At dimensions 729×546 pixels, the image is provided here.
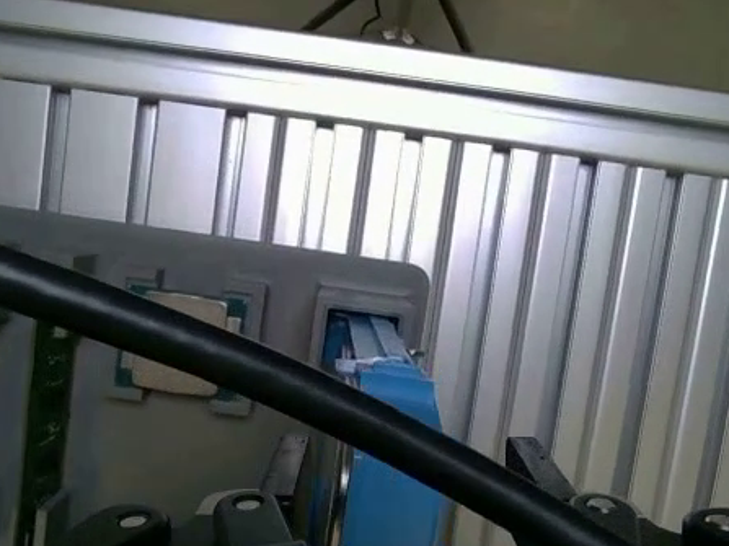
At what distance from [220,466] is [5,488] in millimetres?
98

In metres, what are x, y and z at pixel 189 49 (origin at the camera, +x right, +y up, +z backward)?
(-0.077, 0.098, -0.283)

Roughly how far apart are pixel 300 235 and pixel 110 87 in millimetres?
107

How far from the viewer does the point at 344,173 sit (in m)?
0.288

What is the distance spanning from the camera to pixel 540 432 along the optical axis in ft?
0.973

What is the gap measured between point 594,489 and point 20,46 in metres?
0.329

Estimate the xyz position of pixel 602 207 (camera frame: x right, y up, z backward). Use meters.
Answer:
(0.108, 0.030, -0.293)

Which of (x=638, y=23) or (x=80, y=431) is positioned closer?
(x=80, y=431)

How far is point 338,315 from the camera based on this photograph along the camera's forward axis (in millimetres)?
254

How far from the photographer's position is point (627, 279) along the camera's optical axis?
29.4 cm

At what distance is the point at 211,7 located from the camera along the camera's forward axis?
1.107 metres

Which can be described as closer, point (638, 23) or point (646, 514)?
point (646, 514)

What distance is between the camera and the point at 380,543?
13.1cm

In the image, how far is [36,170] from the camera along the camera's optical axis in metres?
0.283

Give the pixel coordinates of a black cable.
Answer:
(82, 310)

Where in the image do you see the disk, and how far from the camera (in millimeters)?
(390, 522), 131 millimeters

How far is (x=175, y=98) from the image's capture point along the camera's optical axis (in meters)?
0.285

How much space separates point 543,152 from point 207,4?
0.977 meters
